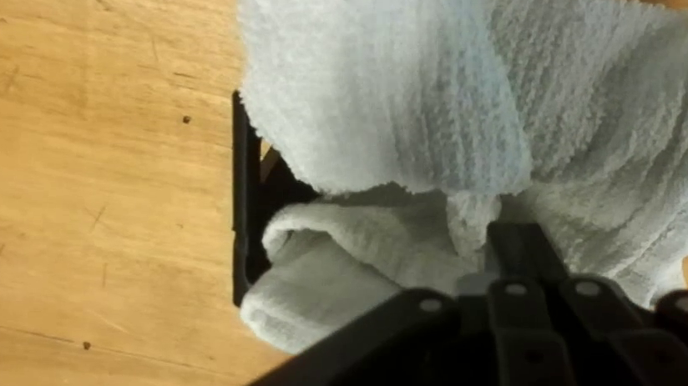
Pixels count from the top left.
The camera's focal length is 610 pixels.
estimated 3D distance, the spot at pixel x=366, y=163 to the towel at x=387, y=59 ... 3.1 centimetres
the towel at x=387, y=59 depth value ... 15.8 centimetres
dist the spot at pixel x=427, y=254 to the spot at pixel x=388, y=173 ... 3.3 centimetres
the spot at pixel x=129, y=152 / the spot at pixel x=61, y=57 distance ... 5.9 centimetres
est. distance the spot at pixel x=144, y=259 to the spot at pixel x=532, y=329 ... 31.3 centimetres
